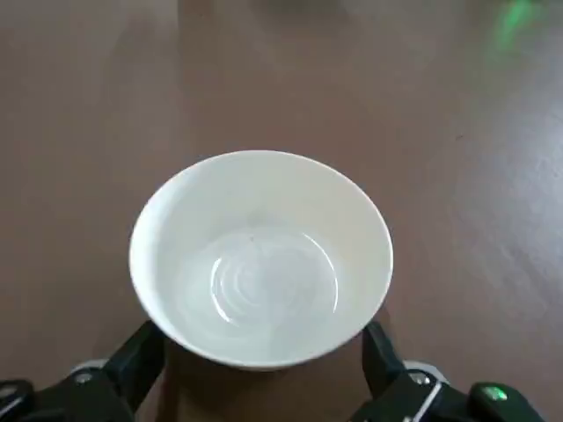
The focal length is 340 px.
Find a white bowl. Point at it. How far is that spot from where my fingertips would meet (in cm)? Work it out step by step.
Where the fingertips would meet: pixel (264, 326), depth ≈ 15.6 cm
White bowl: pixel (260, 252), depth ≈ 18.3 cm
Ahead = object depth − fingertip depth = 18.3 − 15.6 = 2.7 cm
Right of the fingertips ≈ -0.4 cm
Down from the fingertips ≈ -3.1 cm
Distance = √(ahead² + right² + down²) = √(2.7² + (-0.4)² + (-3.1)²) = 4.1 cm
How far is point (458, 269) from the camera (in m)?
0.211
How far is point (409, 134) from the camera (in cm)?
29.5
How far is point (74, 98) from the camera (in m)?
0.287
